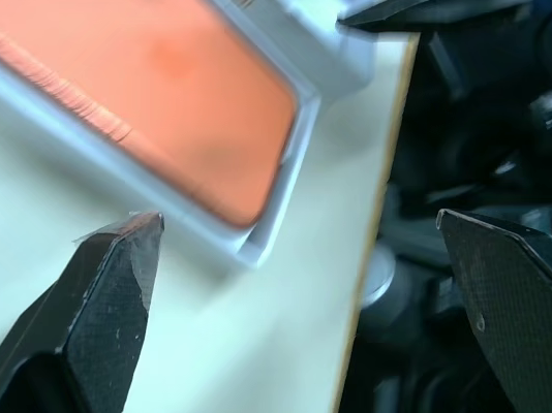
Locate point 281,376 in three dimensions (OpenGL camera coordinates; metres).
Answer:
(0.002, -0.059, -0.142)

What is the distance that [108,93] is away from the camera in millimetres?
117

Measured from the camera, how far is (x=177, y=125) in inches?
5.14

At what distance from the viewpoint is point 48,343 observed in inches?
2.12

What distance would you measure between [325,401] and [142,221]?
10.9cm

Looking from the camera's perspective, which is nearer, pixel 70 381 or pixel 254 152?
pixel 70 381

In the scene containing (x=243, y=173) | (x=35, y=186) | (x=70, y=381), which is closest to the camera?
(x=70, y=381)

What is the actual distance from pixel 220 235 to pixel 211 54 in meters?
0.072

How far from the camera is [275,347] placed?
0.469 ft

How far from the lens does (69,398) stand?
0.057m

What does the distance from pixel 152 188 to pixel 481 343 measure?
9.2 centimetres

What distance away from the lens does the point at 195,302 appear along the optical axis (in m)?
0.126

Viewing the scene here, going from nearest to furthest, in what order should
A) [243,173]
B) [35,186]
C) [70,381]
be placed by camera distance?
[70,381]
[35,186]
[243,173]

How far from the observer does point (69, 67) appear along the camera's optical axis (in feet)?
0.362

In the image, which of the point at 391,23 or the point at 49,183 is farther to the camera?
the point at 391,23

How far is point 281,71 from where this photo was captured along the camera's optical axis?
17.7 cm

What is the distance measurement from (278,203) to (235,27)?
78 mm

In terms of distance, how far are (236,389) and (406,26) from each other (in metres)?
0.157

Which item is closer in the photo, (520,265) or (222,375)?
(520,265)

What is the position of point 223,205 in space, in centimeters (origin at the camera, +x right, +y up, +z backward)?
(-1.7, 0.0, -13.5)

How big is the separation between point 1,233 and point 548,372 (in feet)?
0.385

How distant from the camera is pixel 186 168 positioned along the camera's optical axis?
12.9cm

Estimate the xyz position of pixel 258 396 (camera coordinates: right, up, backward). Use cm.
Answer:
(-0.6, -6.3, -13.5)
